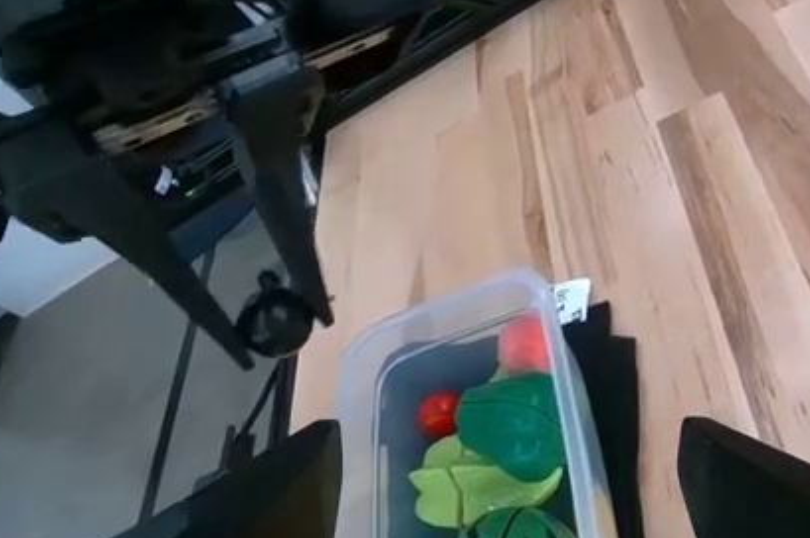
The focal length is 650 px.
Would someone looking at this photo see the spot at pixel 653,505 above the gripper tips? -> no
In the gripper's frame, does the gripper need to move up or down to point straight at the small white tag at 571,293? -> down
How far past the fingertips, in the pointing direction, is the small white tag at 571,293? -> 27.6 cm
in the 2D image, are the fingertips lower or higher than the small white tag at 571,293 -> lower
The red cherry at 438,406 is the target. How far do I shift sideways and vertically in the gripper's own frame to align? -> left: 2.3 cm and down: 10.4 cm
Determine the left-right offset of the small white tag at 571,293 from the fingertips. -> right: 5.6 cm
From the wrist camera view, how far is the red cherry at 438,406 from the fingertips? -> 24.4 cm
